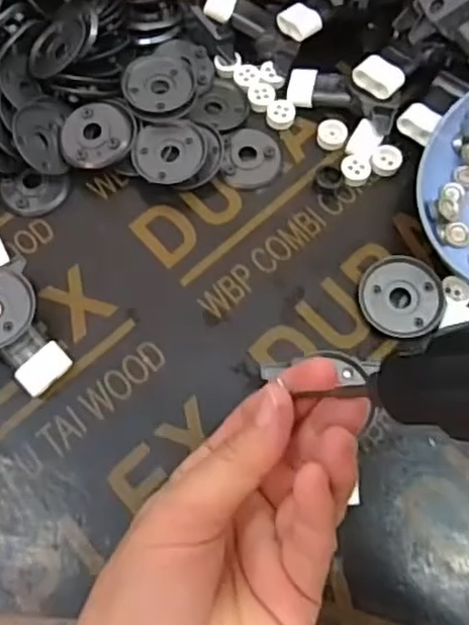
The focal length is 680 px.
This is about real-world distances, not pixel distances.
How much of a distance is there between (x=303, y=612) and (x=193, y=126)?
25.7cm

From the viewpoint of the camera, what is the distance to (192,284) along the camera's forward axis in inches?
14.79

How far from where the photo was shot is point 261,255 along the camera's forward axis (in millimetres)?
384

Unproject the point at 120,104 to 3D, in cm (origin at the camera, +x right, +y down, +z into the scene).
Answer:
(-6.7, -12.3, 38.9)

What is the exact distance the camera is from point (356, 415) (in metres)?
0.23

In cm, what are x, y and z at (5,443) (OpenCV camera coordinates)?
(-11.4, 6.4, 34.1)

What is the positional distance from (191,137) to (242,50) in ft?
0.27

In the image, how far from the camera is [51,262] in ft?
1.23

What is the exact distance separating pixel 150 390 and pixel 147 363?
1.4 centimetres

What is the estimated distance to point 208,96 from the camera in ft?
1.35

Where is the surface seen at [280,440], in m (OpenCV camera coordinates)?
(0.015, 0.042, 0.239)

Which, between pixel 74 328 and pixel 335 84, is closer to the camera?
pixel 74 328

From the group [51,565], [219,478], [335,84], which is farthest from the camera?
[335,84]

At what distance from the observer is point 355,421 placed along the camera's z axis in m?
0.23

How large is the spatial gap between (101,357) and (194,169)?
11.9cm

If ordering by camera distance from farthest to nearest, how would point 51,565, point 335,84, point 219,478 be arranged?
point 335,84 > point 51,565 > point 219,478

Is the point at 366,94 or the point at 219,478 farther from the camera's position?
the point at 366,94

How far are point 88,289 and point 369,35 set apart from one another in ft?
0.77

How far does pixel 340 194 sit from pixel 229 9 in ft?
0.43

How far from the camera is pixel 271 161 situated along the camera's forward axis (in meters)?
0.40

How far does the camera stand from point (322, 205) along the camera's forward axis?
39.8cm

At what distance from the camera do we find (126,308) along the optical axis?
0.37 metres
